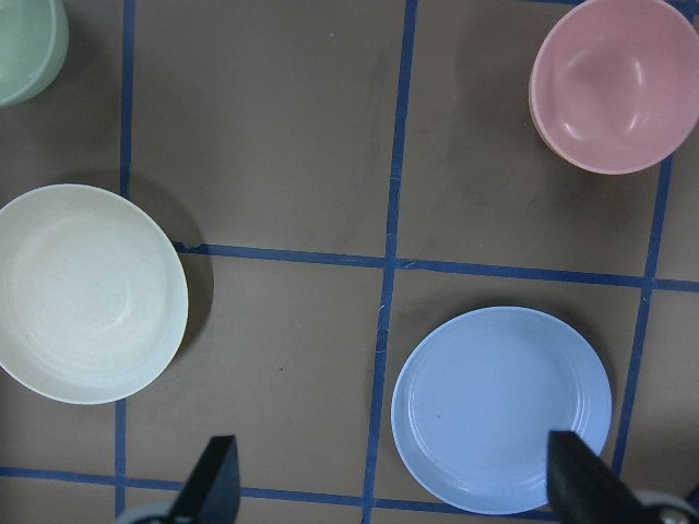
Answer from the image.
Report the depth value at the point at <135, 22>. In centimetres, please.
44.1 cm.
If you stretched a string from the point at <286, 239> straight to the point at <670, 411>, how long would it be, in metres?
0.401 m.
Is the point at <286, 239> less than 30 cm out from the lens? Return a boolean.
False
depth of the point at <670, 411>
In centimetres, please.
48.3 cm.
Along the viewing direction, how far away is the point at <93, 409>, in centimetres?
49.2 cm.
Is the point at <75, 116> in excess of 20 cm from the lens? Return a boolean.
True
